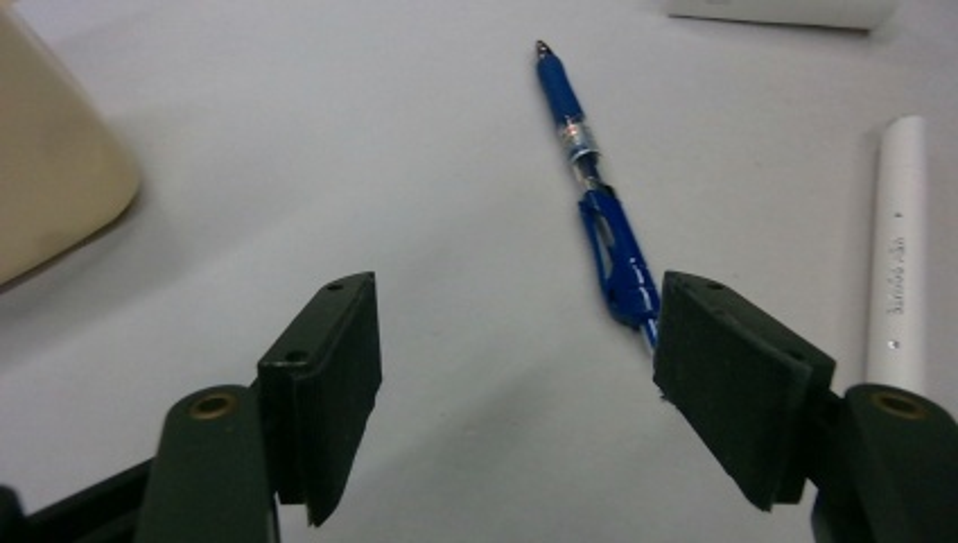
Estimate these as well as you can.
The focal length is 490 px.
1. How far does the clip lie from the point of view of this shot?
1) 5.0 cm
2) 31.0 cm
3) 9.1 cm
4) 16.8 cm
4) 16.8 cm
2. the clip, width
1.4 cm
